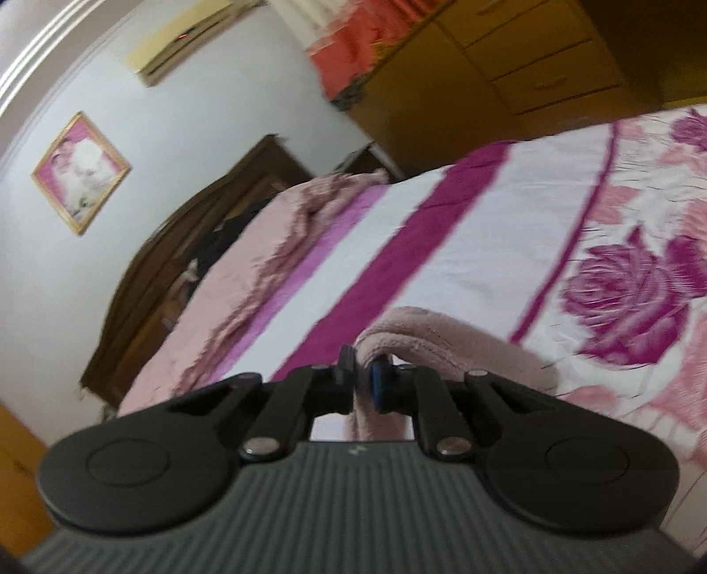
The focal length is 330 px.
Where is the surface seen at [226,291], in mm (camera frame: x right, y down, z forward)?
(-488, 64, 1141)

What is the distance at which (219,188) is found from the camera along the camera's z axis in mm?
1826

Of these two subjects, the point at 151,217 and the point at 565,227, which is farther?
the point at 151,217

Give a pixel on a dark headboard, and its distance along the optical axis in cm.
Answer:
(185, 247), 179.2 cm

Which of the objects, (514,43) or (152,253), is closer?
(514,43)

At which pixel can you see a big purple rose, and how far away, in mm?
(632, 300), 166 mm

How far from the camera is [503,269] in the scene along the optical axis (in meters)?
0.30

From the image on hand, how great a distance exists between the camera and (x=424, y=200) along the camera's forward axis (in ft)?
2.01

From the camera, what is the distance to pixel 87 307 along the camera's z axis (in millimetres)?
1619

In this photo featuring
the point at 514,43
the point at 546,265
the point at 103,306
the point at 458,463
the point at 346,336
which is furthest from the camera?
the point at 103,306

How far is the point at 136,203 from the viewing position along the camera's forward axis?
66.27 inches

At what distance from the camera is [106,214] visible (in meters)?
1.62

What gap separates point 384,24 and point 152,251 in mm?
1845

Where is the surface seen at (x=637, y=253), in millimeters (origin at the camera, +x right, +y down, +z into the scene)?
(210, -16, 182)

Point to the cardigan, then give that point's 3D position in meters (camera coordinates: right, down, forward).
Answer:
[442,340], at (0.033, 0.026, 0.126)

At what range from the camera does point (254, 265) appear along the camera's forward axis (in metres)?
1.06

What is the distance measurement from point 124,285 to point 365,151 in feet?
5.55

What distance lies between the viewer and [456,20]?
915mm

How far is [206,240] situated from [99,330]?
3.352 feet

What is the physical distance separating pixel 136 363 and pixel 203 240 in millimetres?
918
